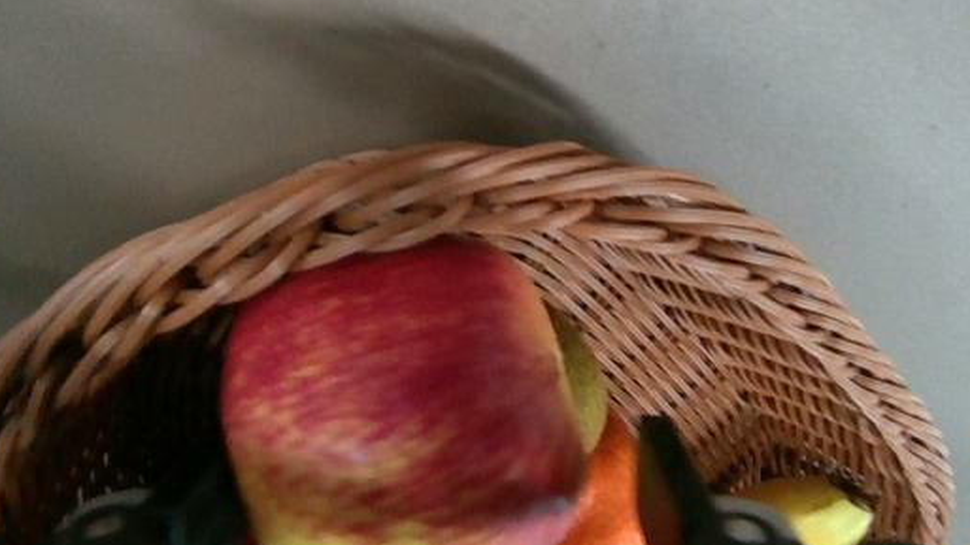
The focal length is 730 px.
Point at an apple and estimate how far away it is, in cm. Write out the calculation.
Location: (395, 438)
Opposite edges: (237, 479), (565, 388)
Size in pixels = sqrt((565 - 237)^2 + (479 - 388)^2) = 340 px
Physical size: about 6.1 cm
Depth = focal length * physical size / size in pixels = 730 * 6.1 / 340 = 13.1 cm
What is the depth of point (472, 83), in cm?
19.5
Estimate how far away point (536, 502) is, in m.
0.128
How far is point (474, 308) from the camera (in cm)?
13.3
